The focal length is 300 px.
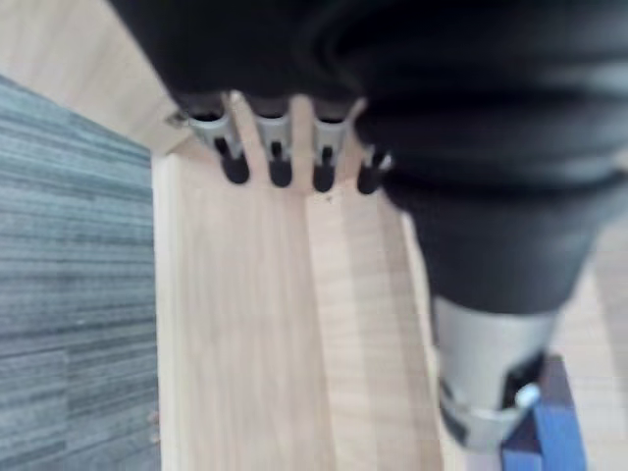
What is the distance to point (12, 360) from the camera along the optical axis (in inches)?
13.69

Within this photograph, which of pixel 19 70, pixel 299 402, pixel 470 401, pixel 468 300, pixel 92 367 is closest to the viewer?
pixel 468 300

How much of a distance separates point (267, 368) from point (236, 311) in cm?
12.7

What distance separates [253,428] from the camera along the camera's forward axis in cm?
51.8

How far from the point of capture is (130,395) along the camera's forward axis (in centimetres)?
44.0

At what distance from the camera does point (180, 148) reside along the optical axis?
484 millimetres

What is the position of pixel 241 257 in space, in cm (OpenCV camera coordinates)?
(-15.2, 3.1, 56.8)

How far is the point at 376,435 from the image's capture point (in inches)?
23.63

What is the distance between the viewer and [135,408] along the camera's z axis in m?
0.441

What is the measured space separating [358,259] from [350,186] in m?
0.165

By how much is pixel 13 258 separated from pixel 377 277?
1.848 ft

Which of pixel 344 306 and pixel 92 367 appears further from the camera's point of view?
pixel 344 306

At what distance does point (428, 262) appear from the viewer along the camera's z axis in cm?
6.7

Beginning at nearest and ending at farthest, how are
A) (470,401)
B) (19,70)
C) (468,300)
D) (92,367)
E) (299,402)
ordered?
(468,300), (470,401), (19,70), (92,367), (299,402)

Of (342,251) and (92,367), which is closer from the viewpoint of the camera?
(92,367)

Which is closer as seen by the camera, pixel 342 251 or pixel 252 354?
pixel 252 354

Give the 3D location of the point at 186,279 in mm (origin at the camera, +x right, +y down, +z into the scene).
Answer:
(-218, 61, 483)

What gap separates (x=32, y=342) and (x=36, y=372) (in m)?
0.037

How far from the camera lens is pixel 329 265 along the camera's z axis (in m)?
0.690

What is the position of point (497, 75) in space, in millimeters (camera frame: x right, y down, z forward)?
(24, -22, 40)

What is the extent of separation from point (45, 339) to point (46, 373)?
0.043 meters

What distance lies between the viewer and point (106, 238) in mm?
453

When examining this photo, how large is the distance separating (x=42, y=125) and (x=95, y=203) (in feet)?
0.403
